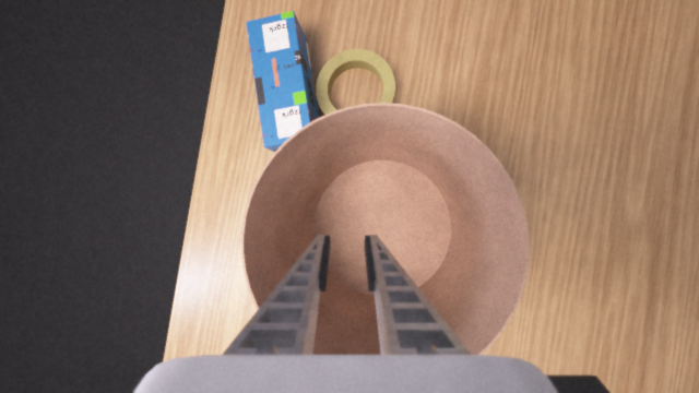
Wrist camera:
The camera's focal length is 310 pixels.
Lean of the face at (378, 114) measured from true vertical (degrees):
1 degree
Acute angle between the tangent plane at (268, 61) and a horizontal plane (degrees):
0 degrees
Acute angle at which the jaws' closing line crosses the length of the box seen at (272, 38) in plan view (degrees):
81 degrees
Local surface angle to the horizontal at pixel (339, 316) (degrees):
83 degrees
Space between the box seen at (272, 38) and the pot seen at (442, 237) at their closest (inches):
1.2 in
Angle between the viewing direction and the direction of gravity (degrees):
7 degrees
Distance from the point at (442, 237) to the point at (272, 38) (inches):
13.4 in
